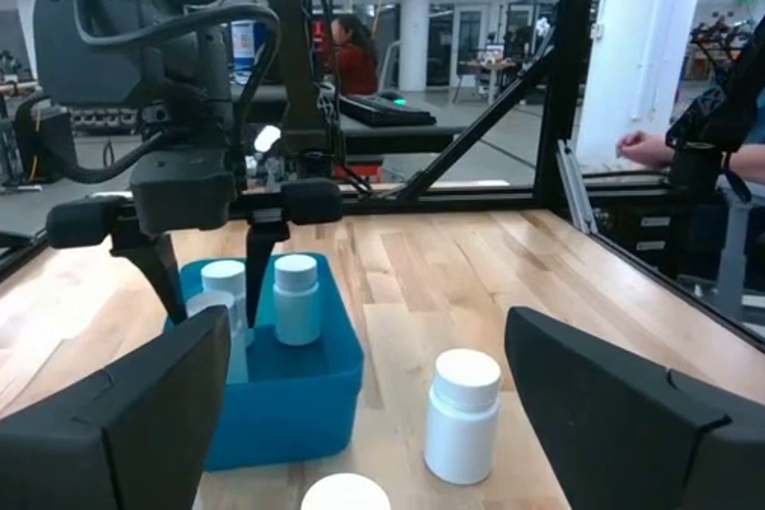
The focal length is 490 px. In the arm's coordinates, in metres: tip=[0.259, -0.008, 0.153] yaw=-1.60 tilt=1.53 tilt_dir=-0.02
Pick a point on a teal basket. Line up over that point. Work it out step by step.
Teal basket: at (285, 424)
Going straight down, the gripper lands: below the picture
Offset right in the picture ~ -0.036 m
Offset up in the picture ~ 0.136 m
Picture right, in the arm's axes = (cos(yaw), sin(yaw)) = (cos(-1.60), sin(-1.60)) = (-0.029, -1.000)
Picture up, in the arm's axes = (-sin(yaw), cos(yaw)) = (1.000, -0.029)
Move = offset right * picture right + offset up * picture up = -0.036 * (-0.029, -1.000) + 0.136 * (1.000, -0.029) = (0.137, 0.032) m
Goal = tip + move = (0.259, -0.008) + (0.137, 0.032) = (0.396, 0.024) m
Length of the move = sqrt(0.137**2 + 0.032**2) = 0.141 m
Lined up before moving (within 0.02 m)? 0.141 >= 0.02, so no
